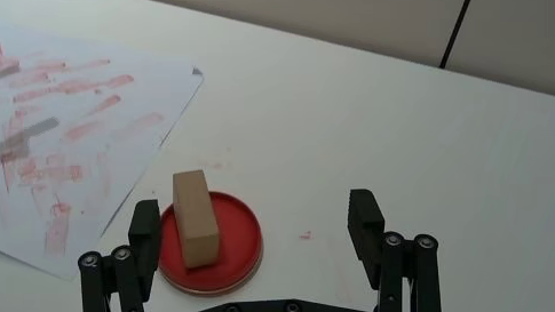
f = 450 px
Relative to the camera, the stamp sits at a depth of 9.4 in.
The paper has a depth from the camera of 13.5 in.
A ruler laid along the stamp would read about 2.1 in.
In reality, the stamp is 0.8 in wide.
